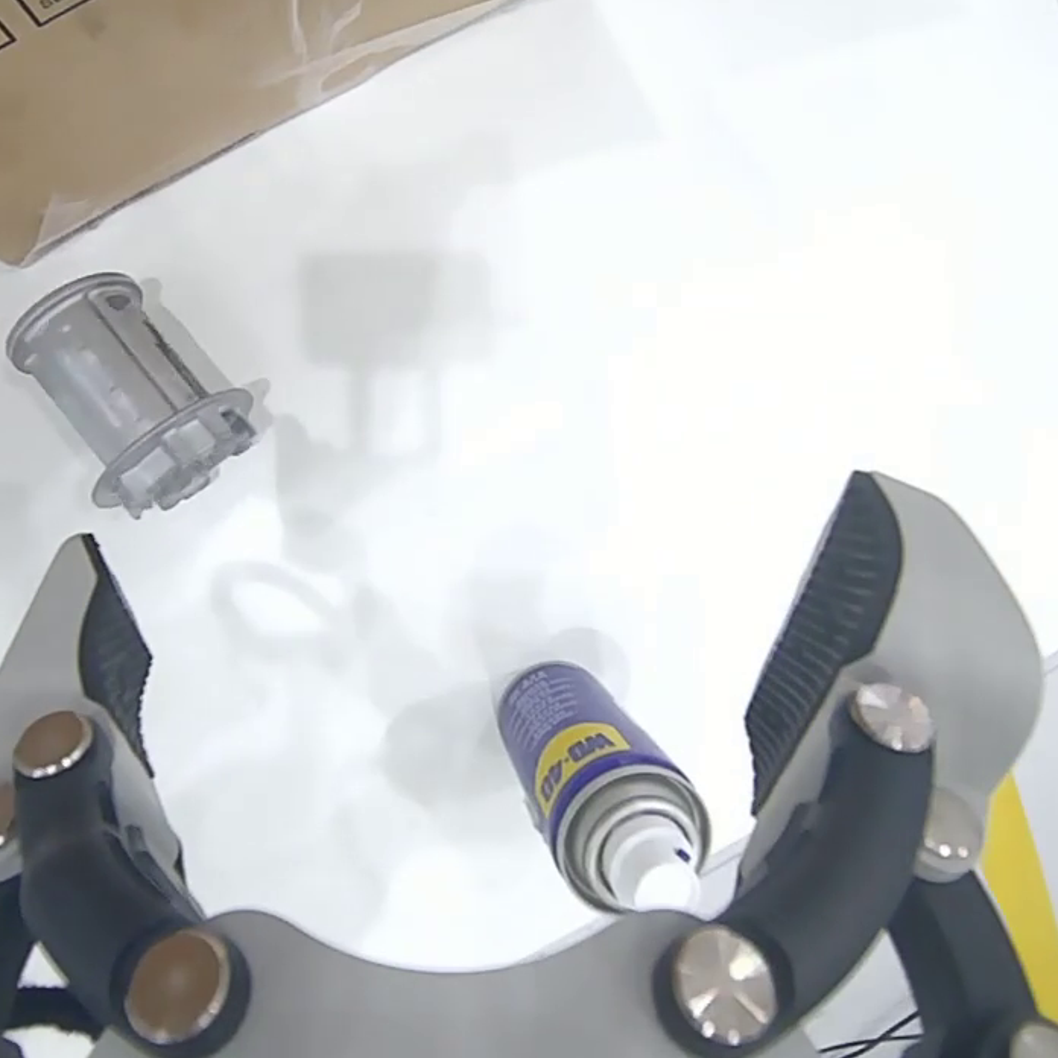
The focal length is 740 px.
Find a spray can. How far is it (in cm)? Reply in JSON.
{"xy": [622, 818], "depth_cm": 19.2}
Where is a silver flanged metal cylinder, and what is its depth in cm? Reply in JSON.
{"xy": [88, 344], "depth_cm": 21.7}
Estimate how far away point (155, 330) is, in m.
0.235
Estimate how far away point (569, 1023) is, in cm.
5.5
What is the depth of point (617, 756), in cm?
20.6
